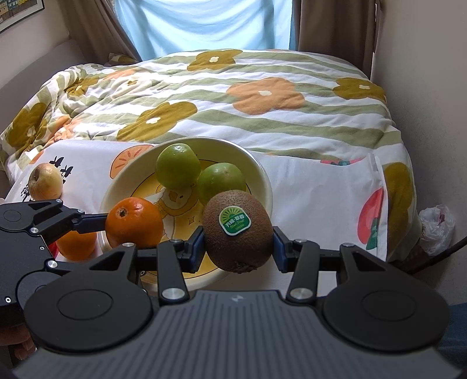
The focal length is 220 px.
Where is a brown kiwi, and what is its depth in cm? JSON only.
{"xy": [238, 232], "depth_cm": 11.8}
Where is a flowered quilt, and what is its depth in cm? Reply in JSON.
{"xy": [233, 96], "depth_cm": 74.6}
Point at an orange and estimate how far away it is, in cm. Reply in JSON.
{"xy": [134, 223], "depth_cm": 16.4}
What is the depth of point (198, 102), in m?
0.739
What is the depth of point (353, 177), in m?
0.246
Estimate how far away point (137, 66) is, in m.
1.105
